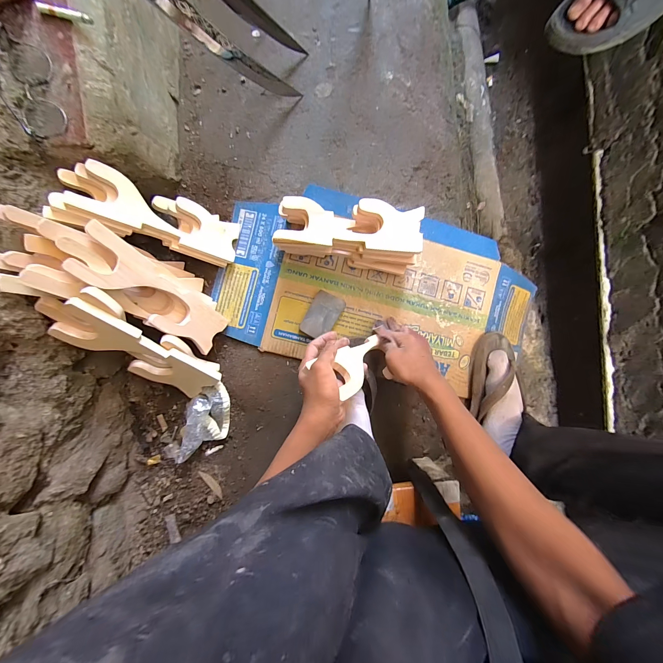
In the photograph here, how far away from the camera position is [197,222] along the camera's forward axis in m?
0.48

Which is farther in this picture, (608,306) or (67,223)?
(608,306)

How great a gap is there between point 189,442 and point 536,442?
546 millimetres

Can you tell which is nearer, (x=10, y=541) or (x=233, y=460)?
(x=10, y=541)

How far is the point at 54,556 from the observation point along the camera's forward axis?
37.3 centimetres

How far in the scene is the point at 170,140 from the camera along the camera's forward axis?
488 mm

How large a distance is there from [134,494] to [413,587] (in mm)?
491

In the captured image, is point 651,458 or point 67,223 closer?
point 651,458

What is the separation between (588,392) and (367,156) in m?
0.71

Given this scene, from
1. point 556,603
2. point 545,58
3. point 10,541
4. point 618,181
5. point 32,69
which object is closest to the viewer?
point 556,603

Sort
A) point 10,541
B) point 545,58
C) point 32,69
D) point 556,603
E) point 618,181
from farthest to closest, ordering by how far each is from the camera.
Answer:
point 545,58
point 618,181
point 32,69
point 10,541
point 556,603

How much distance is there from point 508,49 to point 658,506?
0.99 metres

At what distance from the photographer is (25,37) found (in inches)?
14.27

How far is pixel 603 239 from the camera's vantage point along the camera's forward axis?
1.816ft

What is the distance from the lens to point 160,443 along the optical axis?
0.50m

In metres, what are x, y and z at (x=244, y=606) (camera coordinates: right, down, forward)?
(-0.033, 0.105, 0.110)

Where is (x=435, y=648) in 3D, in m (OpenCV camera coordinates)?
(0.075, 0.229, 0.207)

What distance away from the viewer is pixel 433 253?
1.766 feet

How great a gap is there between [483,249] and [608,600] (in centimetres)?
49.9

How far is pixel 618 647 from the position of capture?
19.4 cm

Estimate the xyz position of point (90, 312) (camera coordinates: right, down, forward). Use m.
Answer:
(-0.300, -0.023, 0.357)

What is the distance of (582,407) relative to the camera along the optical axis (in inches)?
26.39

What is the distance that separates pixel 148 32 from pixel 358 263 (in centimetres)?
49.3
